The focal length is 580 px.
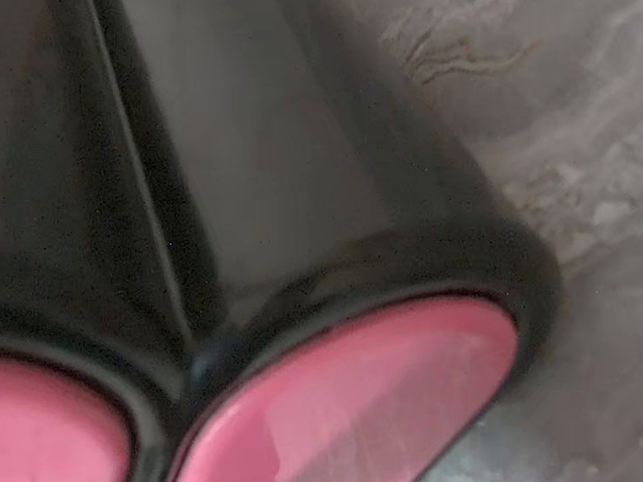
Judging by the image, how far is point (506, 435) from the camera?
11.1 cm

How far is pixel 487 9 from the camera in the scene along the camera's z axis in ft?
0.368

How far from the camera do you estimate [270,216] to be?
71 millimetres

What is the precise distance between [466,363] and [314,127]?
3.9cm

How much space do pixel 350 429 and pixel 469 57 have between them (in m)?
0.071

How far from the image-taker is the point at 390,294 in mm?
69

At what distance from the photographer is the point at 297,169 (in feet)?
0.251

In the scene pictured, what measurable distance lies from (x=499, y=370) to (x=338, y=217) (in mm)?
42

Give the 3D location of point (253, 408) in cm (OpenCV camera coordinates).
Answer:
(-0.8, 1.8, 6.8)

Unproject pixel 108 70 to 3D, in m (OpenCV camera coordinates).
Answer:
(-0.034, -0.025, 0.088)

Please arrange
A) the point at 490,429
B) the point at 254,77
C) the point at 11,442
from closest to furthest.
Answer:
the point at 11,442 < the point at 254,77 < the point at 490,429

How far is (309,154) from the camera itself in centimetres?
7.8

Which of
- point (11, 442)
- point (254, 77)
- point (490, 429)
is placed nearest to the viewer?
point (11, 442)

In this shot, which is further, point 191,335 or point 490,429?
point 490,429

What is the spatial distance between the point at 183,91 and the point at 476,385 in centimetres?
6.4

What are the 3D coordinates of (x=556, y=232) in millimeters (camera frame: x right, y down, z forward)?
(39, -1, 101)

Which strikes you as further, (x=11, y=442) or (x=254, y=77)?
(x=254, y=77)

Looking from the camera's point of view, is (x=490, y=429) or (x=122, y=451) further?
(x=490, y=429)

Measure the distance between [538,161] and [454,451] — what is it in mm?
58

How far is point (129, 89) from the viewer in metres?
0.085

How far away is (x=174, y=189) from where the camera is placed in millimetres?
74

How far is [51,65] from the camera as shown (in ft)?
0.245

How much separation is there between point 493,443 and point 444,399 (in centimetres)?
2.7
